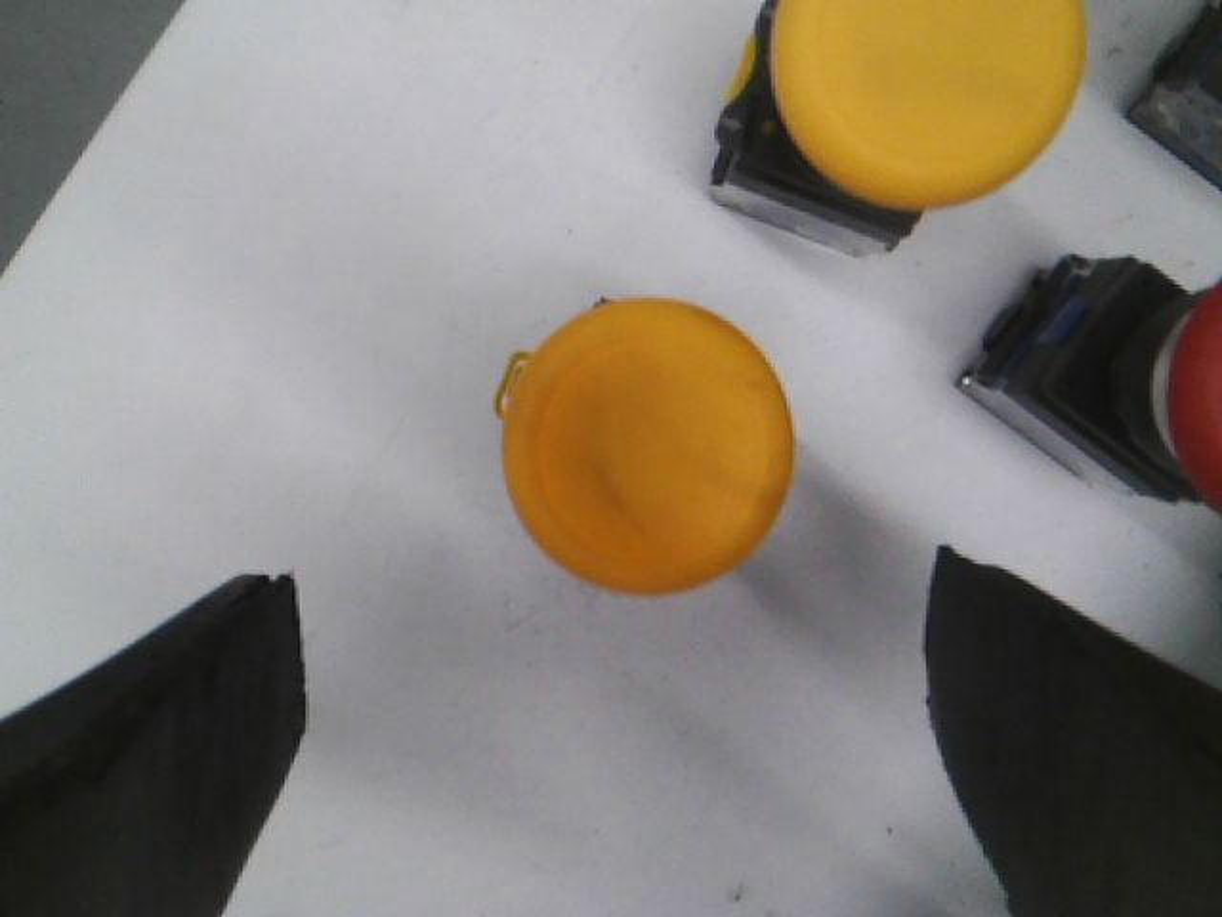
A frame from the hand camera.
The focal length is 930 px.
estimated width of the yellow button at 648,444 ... 38 mm
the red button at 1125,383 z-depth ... 141 mm
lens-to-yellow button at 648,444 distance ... 119 mm
